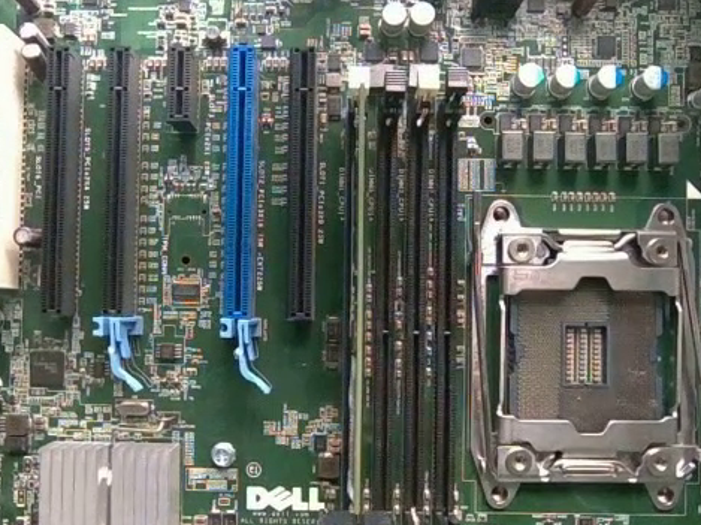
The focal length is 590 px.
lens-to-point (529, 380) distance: 19.7 centimeters
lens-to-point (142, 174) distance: 20.4 centimeters
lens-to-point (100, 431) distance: 19.4 centimeters
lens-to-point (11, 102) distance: 19.7 centimeters
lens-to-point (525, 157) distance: 20.7 centimeters
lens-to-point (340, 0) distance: 21.1 centimeters
